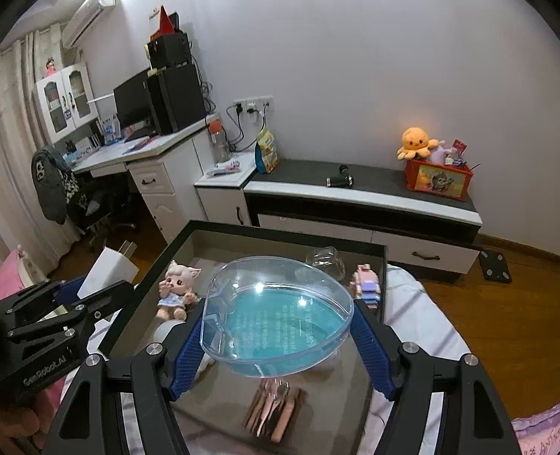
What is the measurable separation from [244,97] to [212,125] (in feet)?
0.82

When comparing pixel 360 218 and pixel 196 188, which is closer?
pixel 360 218

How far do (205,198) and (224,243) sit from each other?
100.4cm

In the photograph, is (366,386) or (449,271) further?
(449,271)

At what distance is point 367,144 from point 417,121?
31.6 centimetres

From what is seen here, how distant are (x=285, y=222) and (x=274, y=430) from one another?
1.07 metres

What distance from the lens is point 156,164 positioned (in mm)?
986

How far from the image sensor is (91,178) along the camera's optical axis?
4.391ft

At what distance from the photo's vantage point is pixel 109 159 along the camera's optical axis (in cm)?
107.3

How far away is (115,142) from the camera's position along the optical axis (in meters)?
1.58

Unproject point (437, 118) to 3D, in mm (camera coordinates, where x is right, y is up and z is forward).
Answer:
(801, 577, 880)

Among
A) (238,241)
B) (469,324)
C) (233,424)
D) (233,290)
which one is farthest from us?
(469,324)

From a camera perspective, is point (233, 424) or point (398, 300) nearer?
point (233, 424)

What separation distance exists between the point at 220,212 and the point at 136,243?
88.2 centimetres

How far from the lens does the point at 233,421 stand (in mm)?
164

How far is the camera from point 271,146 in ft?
4.01

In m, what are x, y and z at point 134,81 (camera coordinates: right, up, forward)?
(-0.975, 1.016, 1.094)

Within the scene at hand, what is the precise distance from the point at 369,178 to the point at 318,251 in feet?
3.15

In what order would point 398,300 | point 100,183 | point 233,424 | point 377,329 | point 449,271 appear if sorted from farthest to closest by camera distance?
point 100,183, point 449,271, point 398,300, point 233,424, point 377,329

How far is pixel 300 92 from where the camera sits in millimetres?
1080

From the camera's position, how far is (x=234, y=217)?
1.29 m

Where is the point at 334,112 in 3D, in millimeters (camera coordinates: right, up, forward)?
(283, 614, 1089)

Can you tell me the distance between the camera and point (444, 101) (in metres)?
0.80
